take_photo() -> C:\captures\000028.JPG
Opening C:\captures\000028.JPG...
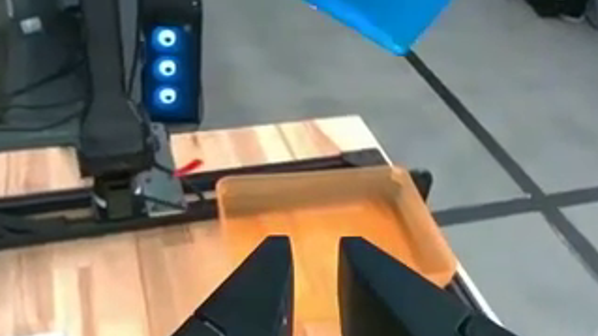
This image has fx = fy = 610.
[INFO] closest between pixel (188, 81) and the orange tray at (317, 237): The orange tray at (317, 237).
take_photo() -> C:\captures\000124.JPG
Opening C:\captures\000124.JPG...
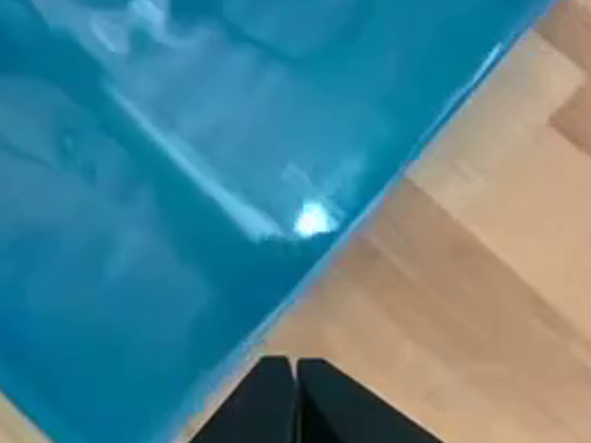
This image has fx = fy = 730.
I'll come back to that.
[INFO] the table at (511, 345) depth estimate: 0.18 metres.
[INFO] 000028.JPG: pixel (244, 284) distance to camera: 0.08 metres.
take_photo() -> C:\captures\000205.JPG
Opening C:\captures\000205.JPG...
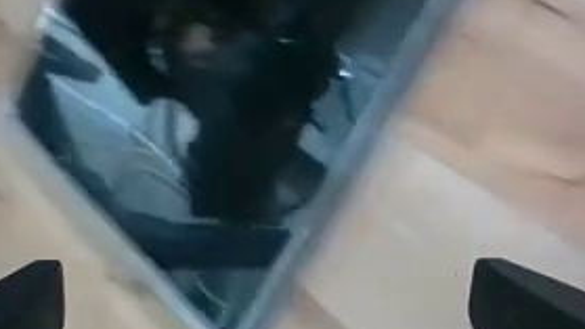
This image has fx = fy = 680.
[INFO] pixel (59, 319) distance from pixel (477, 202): 0.09 metres.
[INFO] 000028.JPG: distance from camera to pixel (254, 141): 0.93 metres.
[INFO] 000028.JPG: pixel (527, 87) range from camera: 2.86 metres.
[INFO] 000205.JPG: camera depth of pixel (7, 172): 0.25 metres.
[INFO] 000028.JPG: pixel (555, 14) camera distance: 3.47 metres.
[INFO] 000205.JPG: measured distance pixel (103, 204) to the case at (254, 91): 0.07 metres.
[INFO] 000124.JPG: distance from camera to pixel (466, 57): 0.18 metres.
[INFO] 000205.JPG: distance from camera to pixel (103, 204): 0.21 metres.
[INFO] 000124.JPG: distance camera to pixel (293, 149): 0.18 metres.
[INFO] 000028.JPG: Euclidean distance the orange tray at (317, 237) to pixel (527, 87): 2.36 metres.
